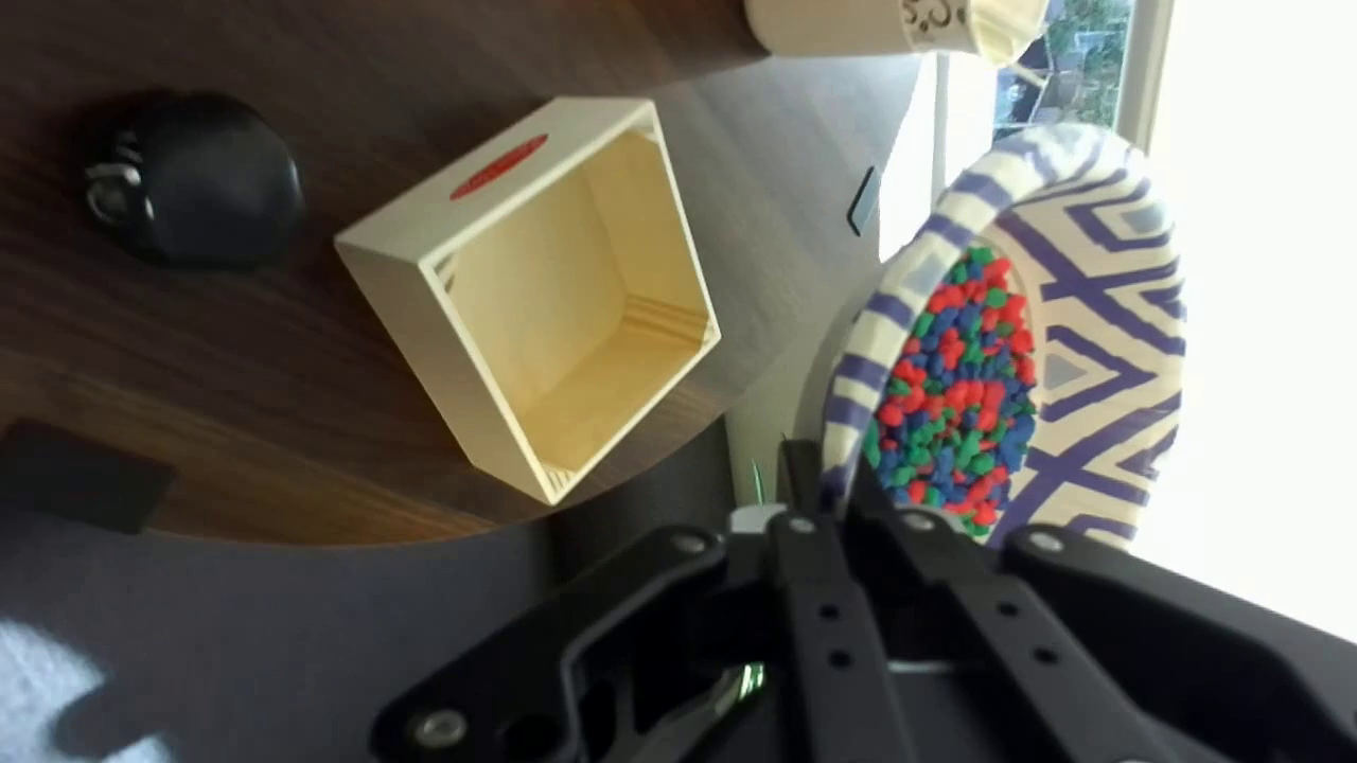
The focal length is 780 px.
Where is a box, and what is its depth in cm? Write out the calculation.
Position in the image: (408, 339)
Endpoints: (476, 148), (645, 415)
Size in the image = sqrt((645 - 476)^2 + (415 - 148)^2) = 316 px
True size: about 14.2 cm
Distance = focal length * true size / size in the image = 780 * 14.2 / 316 = 35.1 cm
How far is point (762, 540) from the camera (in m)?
0.130
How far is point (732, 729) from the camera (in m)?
0.087
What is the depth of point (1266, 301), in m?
0.805
